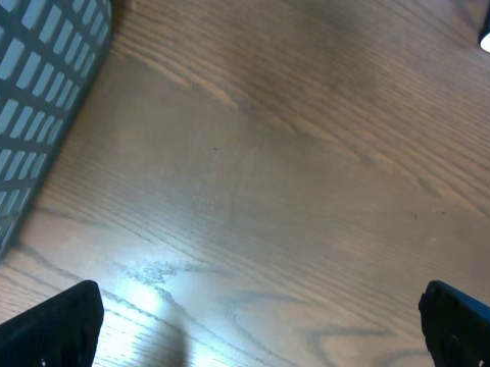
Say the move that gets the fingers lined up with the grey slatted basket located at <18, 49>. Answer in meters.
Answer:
0.16 m to the left, then 0.06 m up
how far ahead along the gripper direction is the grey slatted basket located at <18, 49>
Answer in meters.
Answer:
0.16 m
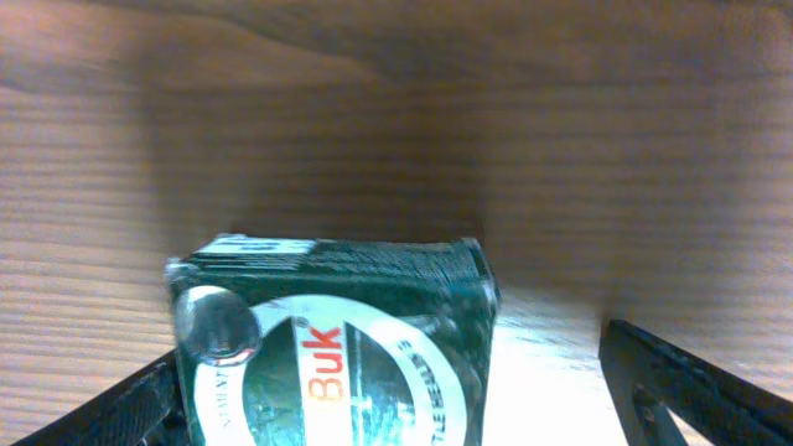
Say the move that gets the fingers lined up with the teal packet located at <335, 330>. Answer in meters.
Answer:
0.01 m to the left, then 0.02 m up
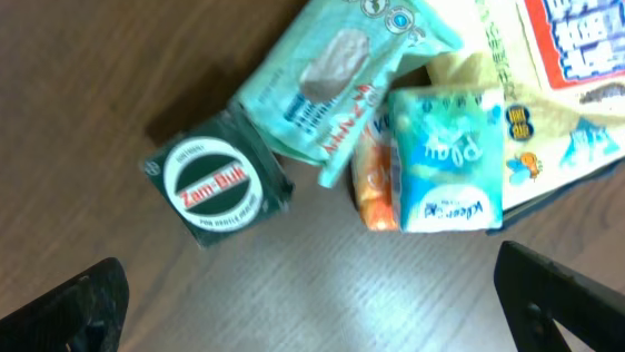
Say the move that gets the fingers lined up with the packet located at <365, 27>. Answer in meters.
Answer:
0.03 m to the right, then 0.05 m up
